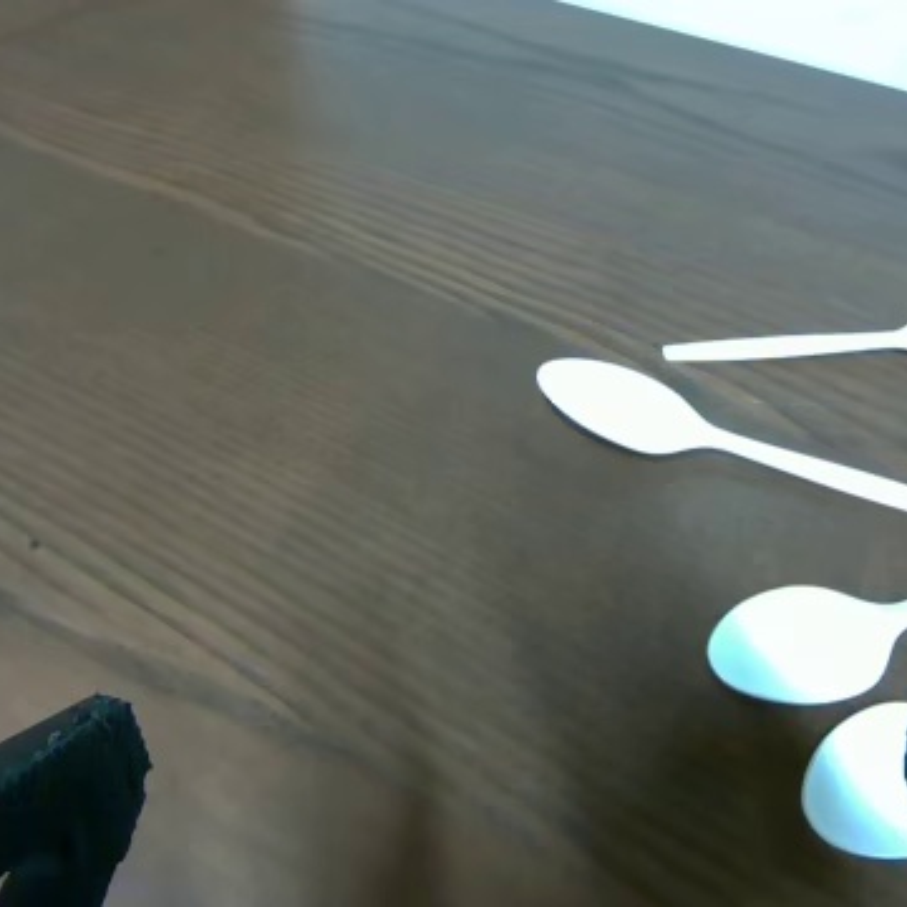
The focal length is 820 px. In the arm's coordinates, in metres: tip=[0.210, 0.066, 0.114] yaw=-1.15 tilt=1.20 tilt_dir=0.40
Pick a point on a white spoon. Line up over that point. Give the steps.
White spoon: at (799, 643)
Spot straight below the gripper: below the picture
Error right in the picture: about 0.094 m
Error up in the picture: about 0.084 m
Picture right, in the arm's axes = (cos(yaw), sin(yaw)) = (cos(-1.15), sin(-1.15)) = (0.408, -0.913)
Picture up, in the arm's axes = (-sin(yaw), cos(yaw)) = (0.913, 0.408)
Move = error right * picture right + error up * picture up = 0.094 * (0.408, -0.913) + 0.084 * (0.913, 0.408) = (0.115, -0.052) m
Goal = tip + move = (0.210, 0.066) + (0.115, -0.052) = (0.325, 0.014) m
Length of the move = sqrt(0.115^2 + (-0.052)^2) = 0.126 m
Lined up already (within 0.02 m)? 0.126 >= 0.02, so no
